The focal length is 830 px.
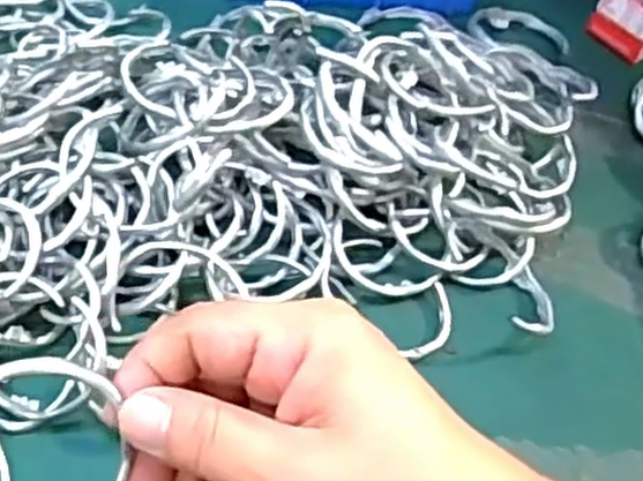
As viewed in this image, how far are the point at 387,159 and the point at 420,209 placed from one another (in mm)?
41

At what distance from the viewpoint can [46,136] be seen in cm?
39.4

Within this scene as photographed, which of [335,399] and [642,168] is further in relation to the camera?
[642,168]

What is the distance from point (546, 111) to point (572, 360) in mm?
149

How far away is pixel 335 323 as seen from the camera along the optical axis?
23.0 centimetres

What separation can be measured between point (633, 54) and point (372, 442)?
406mm

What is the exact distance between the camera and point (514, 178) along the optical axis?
0.458m

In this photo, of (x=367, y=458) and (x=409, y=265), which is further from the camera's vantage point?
(x=409, y=265)

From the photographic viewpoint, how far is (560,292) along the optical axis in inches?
17.24

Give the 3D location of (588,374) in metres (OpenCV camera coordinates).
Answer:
(0.123, 0.062, 0.417)

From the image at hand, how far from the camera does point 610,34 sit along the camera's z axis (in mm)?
549

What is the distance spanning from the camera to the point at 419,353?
1.326 feet

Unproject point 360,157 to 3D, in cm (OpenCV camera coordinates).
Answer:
(1.8, -4.0, 40.5)

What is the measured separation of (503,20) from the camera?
553 mm

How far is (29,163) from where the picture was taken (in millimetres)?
382

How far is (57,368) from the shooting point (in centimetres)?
22.7

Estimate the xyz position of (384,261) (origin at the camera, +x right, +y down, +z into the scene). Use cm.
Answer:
(3.0, 1.0, 42.3)

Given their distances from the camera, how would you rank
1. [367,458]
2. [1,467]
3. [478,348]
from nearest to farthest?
[367,458], [1,467], [478,348]

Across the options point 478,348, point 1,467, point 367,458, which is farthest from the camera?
point 478,348

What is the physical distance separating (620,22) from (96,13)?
326 mm

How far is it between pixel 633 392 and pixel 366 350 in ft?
0.767

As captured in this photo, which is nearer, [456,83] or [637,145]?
[456,83]

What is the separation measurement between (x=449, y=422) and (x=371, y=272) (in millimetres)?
184
